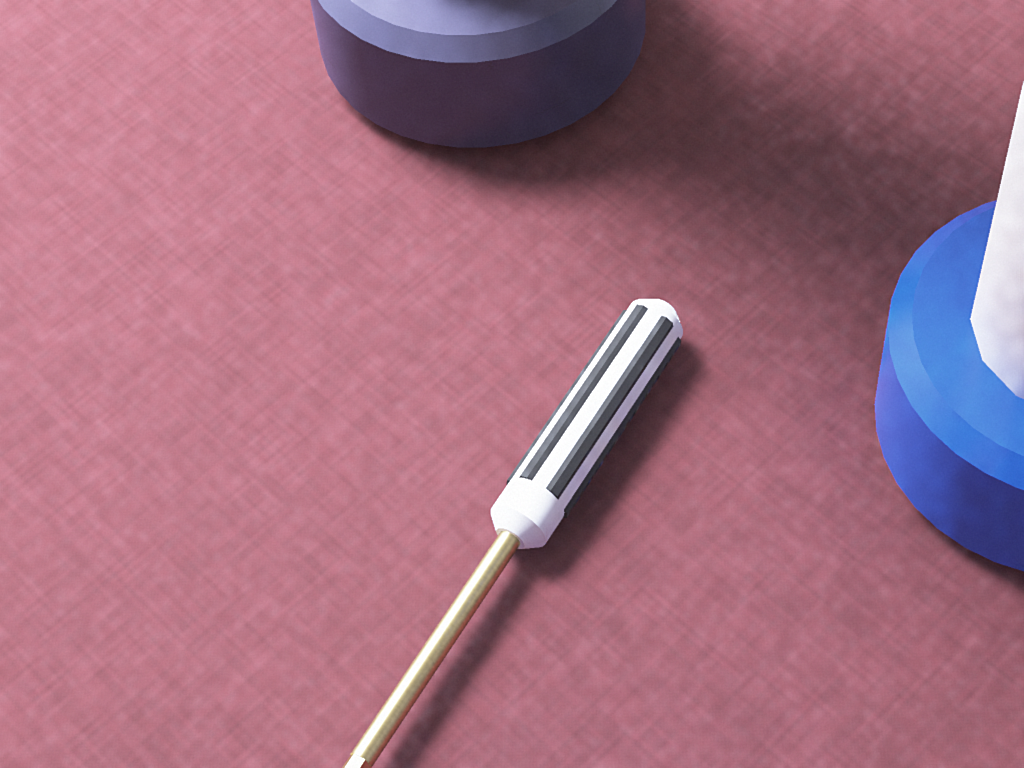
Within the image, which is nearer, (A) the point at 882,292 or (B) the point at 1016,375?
(B) the point at 1016,375

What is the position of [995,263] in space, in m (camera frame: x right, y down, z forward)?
(0.084, -0.021, 0.340)

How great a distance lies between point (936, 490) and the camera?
365 mm

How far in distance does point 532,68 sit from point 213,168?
7.8cm

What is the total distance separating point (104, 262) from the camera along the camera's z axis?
0.43m

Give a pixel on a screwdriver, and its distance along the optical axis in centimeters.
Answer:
(546, 484), 37.4 centimeters

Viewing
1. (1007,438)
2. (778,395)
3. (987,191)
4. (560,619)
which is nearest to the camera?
(1007,438)

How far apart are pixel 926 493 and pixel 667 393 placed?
2.30 inches

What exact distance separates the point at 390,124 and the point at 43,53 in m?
0.09

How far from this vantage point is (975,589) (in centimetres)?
37.0

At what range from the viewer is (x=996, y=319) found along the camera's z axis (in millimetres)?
345

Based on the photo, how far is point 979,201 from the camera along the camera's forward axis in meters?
0.42

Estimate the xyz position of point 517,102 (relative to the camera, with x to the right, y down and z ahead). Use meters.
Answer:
(0.001, -0.061, 0.423)

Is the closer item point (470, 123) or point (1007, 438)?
point (1007, 438)

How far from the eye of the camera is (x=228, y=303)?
0.42 metres

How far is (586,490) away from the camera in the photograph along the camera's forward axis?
0.39 meters

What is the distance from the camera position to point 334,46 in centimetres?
43.1

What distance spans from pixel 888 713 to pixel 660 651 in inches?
1.70
